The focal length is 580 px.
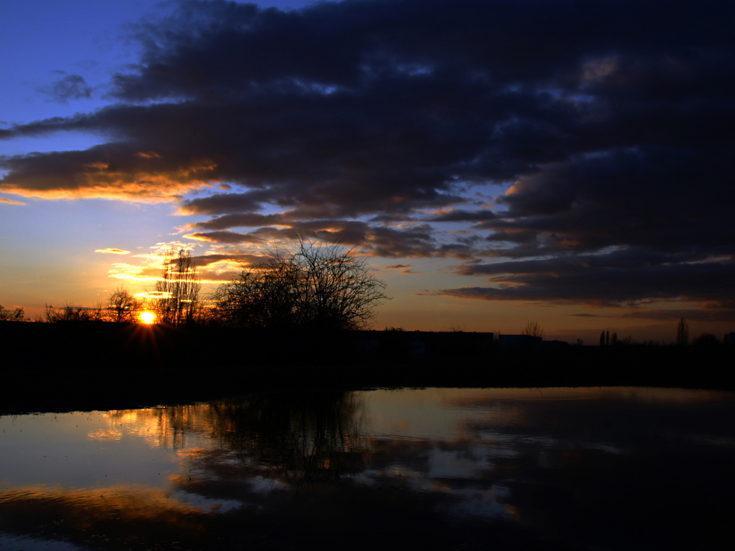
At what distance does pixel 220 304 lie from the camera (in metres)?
33.4

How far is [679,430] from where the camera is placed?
10.2 metres

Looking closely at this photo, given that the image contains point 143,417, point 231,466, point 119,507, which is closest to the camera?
point 119,507

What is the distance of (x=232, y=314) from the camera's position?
108 feet

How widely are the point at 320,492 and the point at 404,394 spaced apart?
36.4 ft

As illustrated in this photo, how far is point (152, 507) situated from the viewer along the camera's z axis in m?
5.62

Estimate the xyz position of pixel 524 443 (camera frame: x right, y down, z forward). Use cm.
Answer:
(245, 261, 903)

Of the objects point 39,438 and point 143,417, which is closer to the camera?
point 39,438

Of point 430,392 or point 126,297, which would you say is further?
point 126,297

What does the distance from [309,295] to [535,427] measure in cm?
2364

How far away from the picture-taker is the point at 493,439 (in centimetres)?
934

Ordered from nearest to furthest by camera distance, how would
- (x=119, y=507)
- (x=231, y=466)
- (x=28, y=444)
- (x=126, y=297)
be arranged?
(x=119, y=507) < (x=231, y=466) < (x=28, y=444) < (x=126, y=297)

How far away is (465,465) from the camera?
7.45 meters

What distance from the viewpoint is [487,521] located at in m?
5.30

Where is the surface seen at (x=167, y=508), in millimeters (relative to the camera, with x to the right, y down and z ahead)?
(-1936, 2258, 5590)

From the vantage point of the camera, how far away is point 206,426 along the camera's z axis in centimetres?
1043

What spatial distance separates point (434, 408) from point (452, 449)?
517cm

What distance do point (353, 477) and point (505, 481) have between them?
5.74 ft

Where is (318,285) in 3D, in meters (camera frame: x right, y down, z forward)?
(-2.86, 0.59, 33.58)

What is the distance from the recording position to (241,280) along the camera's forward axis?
33.1m

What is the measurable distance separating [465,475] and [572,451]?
89.1 inches

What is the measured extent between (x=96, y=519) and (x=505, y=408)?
32.5 feet

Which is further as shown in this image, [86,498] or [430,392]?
[430,392]
